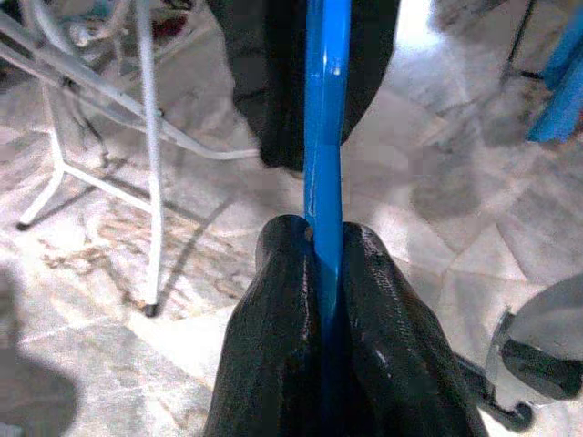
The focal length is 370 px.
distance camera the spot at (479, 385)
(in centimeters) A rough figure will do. 59 centimeters
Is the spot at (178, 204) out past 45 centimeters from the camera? yes
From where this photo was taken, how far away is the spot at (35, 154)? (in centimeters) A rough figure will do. 125 centimeters
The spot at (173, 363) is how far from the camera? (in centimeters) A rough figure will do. 78 centimeters
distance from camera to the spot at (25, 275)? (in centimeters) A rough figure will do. 96 centimeters
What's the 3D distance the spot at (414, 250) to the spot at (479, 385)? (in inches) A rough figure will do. 14 inches
